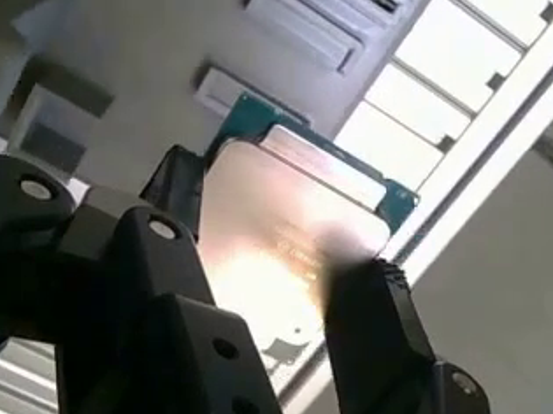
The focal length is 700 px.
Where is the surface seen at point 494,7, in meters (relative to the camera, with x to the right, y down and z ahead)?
(0.107, -0.097, 0.351)

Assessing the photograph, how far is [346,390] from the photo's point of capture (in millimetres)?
134

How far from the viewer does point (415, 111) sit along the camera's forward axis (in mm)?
371

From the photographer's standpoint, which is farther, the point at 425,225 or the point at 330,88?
the point at 425,225

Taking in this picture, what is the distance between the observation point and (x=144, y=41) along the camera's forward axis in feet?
1.121

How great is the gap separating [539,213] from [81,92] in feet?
3.832

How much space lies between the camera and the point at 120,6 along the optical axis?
334mm

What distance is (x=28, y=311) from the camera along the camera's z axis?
10.0 cm

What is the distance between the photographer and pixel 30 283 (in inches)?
3.89

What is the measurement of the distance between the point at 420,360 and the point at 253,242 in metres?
0.044

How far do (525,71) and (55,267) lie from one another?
1.047ft

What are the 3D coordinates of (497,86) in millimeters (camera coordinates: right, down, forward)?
(115, -62, 369)

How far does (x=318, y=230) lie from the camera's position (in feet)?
0.480

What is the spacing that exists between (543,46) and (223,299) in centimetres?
27.3

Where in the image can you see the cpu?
(287, 218)

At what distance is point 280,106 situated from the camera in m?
0.357

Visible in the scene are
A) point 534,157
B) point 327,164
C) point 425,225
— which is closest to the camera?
point 327,164
